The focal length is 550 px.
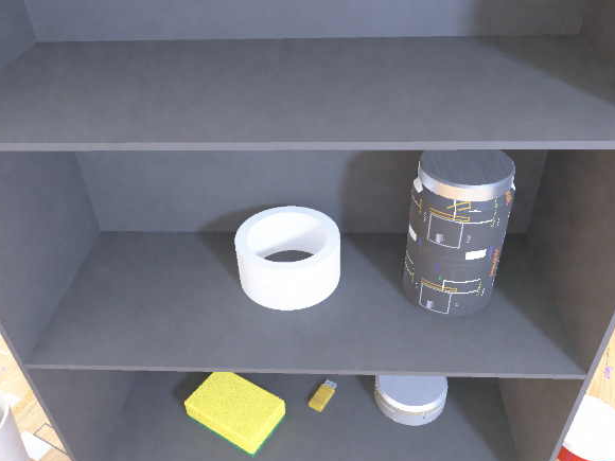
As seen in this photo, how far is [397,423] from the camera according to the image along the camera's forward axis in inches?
25.16

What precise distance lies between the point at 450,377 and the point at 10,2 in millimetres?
609

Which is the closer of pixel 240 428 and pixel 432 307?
pixel 432 307

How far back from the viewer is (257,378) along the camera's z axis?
2.289ft

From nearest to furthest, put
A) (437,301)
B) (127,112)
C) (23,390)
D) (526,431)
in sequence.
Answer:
(127,112) < (437,301) < (526,431) < (23,390)

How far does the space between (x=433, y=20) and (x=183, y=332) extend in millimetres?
341

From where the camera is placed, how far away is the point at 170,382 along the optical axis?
69.9cm

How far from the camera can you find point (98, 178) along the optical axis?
569 millimetres

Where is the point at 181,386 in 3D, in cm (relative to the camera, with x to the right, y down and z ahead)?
(-15.9, 19.7, 69.3)

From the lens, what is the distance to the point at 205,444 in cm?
62.7

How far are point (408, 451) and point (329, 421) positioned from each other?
3.82 inches

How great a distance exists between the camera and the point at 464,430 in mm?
628

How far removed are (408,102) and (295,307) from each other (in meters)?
0.224

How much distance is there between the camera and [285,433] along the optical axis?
24.95 inches

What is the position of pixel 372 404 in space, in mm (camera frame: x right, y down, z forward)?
(79, 211, 661)

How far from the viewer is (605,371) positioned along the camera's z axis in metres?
0.693
